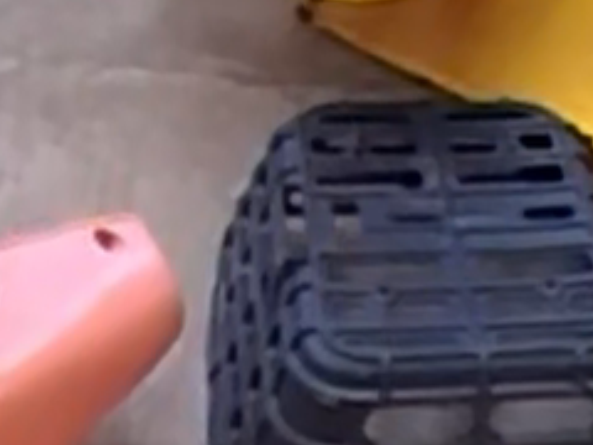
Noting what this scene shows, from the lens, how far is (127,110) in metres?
1.40

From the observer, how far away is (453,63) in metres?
1.37

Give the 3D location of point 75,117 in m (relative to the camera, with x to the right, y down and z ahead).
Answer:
(-0.170, -0.082, 1.361)

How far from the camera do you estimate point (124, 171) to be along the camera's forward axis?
1.33m

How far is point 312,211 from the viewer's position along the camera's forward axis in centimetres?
110.7

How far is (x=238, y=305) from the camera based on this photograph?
1100 mm

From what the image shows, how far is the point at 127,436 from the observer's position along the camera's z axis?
1.05m

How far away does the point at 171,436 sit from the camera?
1052 mm

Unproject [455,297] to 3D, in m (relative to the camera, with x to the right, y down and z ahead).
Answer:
(0.089, 0.042, 0.966)

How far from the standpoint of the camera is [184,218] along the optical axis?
1.31m

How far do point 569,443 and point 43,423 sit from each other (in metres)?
0.28

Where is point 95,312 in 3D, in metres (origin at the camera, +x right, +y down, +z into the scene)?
(-0.106, 0.048, 0.940)

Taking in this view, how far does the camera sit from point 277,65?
1.48 metres

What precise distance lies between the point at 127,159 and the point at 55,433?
1.376ft
